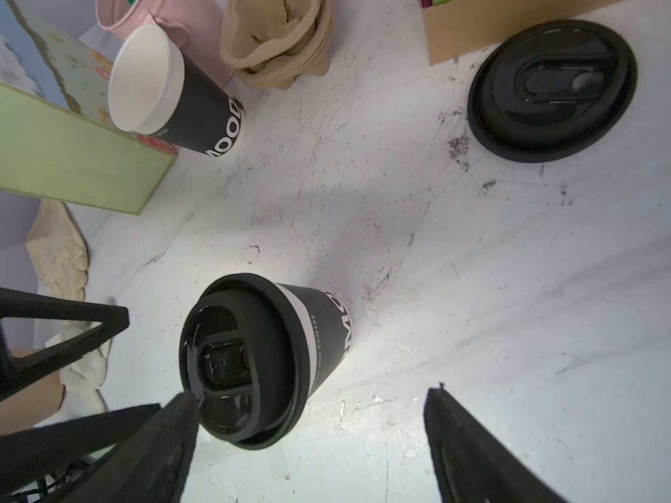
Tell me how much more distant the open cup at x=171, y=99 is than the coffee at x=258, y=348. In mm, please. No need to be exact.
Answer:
Around 87 mm, I think.
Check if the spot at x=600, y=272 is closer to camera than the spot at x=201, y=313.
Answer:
no
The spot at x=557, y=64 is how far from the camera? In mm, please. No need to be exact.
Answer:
Depth: 193 mm.
